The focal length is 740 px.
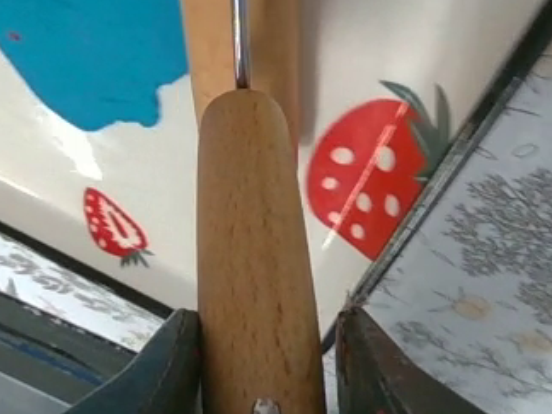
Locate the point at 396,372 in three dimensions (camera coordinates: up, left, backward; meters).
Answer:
(-0.023, -0.017, -0.101)

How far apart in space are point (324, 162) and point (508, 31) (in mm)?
79

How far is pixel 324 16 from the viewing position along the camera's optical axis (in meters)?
0.205

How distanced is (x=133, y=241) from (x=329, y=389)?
4.29 inches

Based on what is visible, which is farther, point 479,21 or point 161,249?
point 161,249

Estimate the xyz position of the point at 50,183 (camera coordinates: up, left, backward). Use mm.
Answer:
(10, 99, -324)

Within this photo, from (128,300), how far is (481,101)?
0.771 feet

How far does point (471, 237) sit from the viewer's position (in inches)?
9.81

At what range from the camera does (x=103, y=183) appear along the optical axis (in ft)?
1.009

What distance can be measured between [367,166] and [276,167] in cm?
8.8

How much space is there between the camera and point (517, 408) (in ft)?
1.029

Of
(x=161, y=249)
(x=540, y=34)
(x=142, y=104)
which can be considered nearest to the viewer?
(x=540, y=34)

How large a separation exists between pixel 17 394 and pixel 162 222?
0.322 m

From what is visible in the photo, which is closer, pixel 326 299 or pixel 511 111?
pixel 511 111

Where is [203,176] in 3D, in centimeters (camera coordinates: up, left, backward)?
(0.7, 1.6, -16.2)

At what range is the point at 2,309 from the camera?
45.9cm

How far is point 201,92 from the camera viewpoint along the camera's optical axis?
200 mm

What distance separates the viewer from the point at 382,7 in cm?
19.7

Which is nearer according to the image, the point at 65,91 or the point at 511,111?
the point at 511,111

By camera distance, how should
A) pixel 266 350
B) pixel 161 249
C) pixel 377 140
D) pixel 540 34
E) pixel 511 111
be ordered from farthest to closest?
pixel 161 249, pixel 377 140, pixel 511 111, pixel 540 34, pixel 266 350

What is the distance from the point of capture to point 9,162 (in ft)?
1.067

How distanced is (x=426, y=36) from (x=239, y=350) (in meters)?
0.109

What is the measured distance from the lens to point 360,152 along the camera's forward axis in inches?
9.33
